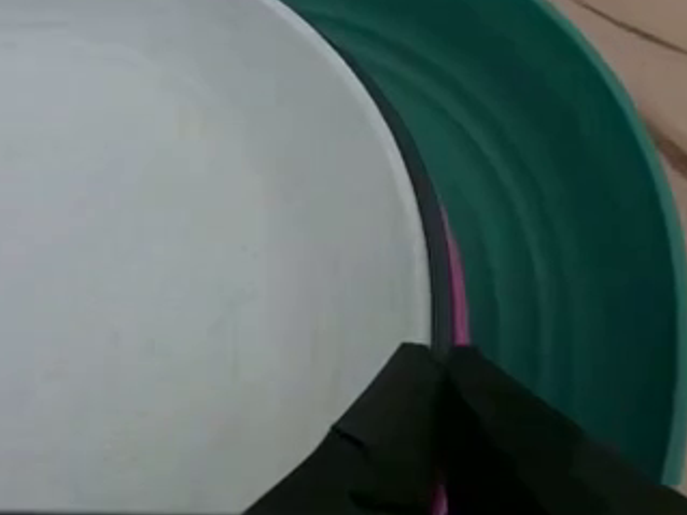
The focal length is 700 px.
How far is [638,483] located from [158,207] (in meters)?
0.116

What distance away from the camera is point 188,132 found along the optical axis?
152mm

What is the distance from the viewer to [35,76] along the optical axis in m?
0.161

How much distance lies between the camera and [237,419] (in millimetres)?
134

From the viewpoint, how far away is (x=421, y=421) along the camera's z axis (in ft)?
0.257

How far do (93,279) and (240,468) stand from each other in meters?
0.054

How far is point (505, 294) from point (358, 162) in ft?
0.171

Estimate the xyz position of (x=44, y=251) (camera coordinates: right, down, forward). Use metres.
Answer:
(-0.067, -0.001, 0.155)

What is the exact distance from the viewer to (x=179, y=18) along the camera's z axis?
0.149 meters

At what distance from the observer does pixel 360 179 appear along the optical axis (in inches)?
4.96

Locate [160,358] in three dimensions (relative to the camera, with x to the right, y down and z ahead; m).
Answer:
(-0.038, 0.021, 0.144)

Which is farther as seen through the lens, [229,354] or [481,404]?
[229,354]

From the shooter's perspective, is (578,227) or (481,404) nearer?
(481,404)

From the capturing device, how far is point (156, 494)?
134 millimetres

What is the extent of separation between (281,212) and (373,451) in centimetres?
7.8

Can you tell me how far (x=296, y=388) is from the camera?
130 millimetres

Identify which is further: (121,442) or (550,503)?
(121,442)
